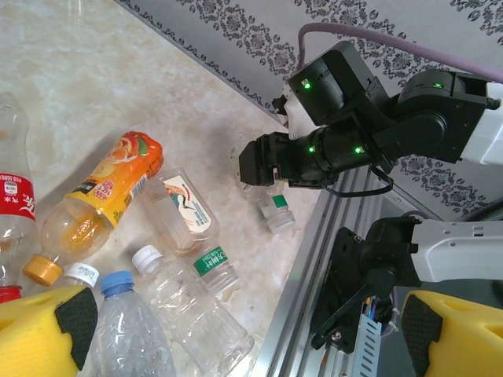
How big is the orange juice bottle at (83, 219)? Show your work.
True span ≈ 20.0 cm
Edge pixels: (34, 281), (149, 138)
Span in pixels = √((149 - 34)² + (281 - 138)²) = 184 px
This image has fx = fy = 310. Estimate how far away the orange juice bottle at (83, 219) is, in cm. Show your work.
Depth = focal length · true span / span in pixels = 310 · 20.0 / 184 = 33.7 cm
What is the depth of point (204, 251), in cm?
41.5
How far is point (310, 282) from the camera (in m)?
0.466
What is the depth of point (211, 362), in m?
0.322
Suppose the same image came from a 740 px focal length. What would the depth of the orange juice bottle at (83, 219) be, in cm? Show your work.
Depth = focal length · true span / span in pixels = 740 · 20.0 / 184 = 80.4 cm
